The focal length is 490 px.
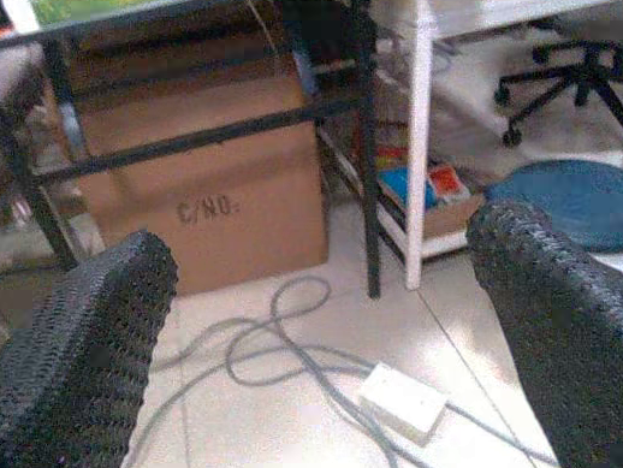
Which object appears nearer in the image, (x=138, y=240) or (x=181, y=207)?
(x=138, y=240)

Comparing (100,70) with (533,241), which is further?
(100,70)

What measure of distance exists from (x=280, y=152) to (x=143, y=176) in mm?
276

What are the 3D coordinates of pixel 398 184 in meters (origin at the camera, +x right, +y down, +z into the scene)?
(0.205, -0.118, 1.172)

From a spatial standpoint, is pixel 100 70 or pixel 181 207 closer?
pixel 100 70

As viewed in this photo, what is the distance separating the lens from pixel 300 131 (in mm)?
968

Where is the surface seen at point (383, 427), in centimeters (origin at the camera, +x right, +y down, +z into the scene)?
(12.6, 34.4, 89.6)

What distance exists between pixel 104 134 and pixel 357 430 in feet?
2.294

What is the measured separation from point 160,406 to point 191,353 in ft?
0.417

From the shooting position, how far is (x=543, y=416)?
8.2 centimetres

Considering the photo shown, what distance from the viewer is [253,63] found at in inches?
33.93

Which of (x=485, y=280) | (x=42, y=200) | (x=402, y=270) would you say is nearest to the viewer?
(x=485, y=280)

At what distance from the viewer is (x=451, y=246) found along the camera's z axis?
1.089m

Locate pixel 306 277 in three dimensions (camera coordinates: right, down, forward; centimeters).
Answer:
(-1.4, 10.3, 118.7)

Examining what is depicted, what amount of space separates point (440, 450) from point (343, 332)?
29.4 centimetres

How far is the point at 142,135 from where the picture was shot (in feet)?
2.882

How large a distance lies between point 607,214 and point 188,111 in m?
0.732

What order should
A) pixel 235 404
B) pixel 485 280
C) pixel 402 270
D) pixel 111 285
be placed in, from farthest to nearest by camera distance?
pixel 402 270 → pixel 235 404 → pixel 485 280 → pixel 111 285

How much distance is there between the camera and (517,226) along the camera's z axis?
85mm

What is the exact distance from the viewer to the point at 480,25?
800 mm

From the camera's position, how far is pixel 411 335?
3.377ft

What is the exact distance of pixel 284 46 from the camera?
2.788 ft

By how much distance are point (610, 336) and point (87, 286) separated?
71 mm
